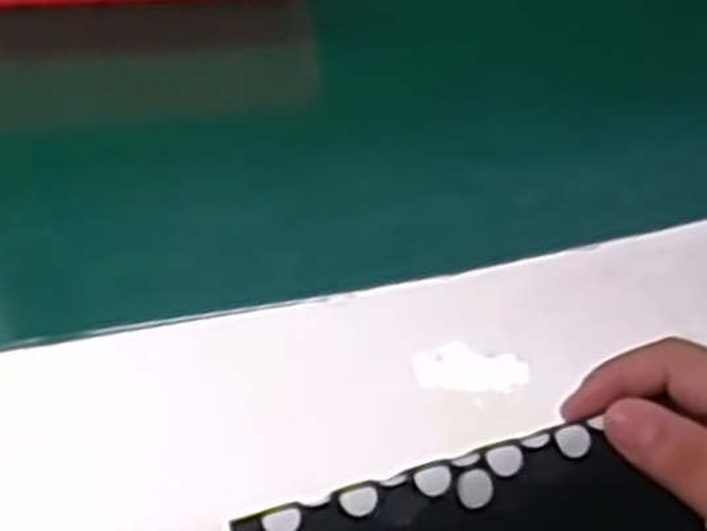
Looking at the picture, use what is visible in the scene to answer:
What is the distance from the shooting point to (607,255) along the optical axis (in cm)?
48.9

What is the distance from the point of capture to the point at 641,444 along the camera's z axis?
29.4cm

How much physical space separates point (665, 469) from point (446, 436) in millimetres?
139

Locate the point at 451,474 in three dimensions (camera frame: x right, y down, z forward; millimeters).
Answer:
(28, 59, 297)

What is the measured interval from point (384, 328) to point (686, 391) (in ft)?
0.59

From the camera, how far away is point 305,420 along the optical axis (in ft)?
1.41

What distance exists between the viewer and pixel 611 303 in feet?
1.53

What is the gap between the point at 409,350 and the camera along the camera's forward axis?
452 millimetres

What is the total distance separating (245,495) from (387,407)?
70 mm

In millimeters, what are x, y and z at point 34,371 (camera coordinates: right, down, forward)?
(-133, 44, 452)

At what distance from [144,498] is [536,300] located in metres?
0.19

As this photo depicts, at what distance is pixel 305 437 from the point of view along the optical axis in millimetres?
422

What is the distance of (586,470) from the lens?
30.0 centimetres

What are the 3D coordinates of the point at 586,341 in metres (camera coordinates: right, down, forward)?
(0.101, 0.033, 0.446)

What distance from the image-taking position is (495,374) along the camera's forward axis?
44.0 centimetres

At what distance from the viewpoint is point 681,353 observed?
1.015 ft

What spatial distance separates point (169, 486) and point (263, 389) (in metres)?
0.06
